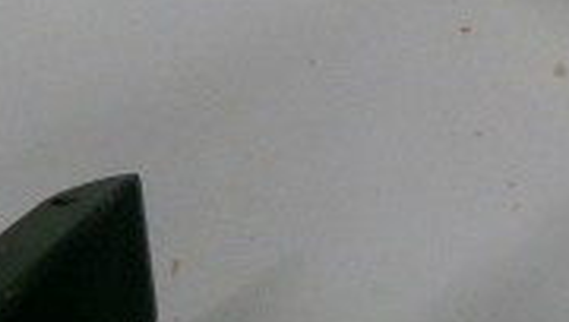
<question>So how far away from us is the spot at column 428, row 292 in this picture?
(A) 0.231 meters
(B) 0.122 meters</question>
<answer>B</answer>
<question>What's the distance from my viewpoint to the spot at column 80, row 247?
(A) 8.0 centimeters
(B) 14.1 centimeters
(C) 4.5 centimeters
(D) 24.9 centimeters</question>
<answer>A</answer>
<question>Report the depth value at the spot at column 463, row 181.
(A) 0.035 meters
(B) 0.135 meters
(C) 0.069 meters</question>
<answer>B</answer>
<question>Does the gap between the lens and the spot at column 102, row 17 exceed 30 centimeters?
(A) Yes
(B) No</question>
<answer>B</answer>
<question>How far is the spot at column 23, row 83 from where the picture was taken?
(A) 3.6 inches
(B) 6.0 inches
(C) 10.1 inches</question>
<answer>B</answer>
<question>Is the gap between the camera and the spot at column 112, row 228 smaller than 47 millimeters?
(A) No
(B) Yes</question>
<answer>A</answer>
